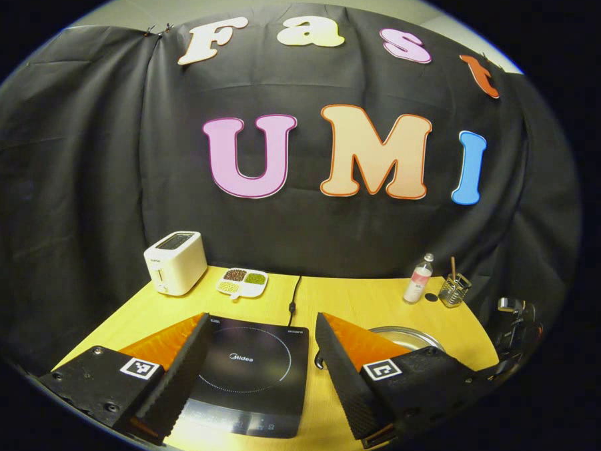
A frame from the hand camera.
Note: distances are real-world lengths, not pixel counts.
Q1. Give me the direct distance from the point at (307, 89) to the point at (243, 378). Reply in plain English.
A1. Just about 76.3 cm.

Q2. Report the depth value at the point at (185, 214). Reply in plain English.
A2. Its depth is about 62.9 cm.

Q3. Distance of the point at (323, 291) from the lens? Reply in plain English.
A3. 63.3 cm.

Q4. What margin of depth does the point at (241, 171) have over the point at (243, 378)? Reply in plain English.
A4. About 30.3 cm.

Q5. Find the distance between the point at (284, 287) and the camera. Reply in plain English.
A5. It's roughly 63.6 cm from the lens.

Q6. how far apart the point at (241, 171) and the point at (185, 214)
Reply in plain English.
A6. It comes to 25.8 cm.

Q7. Please report the distance between the lens and the point at (161, 230). Reply in plain English.
A7. That's 64.0 cm.

